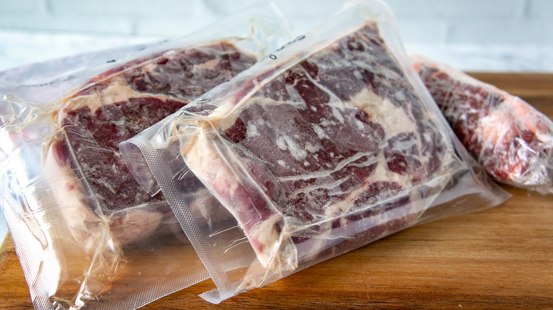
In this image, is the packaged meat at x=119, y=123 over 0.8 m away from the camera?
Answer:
No.
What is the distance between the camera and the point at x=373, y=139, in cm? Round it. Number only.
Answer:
39
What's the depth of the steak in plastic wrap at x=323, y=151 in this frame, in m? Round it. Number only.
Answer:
0.36
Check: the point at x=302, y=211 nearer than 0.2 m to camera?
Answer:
No.
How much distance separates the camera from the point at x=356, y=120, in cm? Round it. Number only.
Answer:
39
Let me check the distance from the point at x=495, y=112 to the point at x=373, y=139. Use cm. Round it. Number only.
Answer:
13
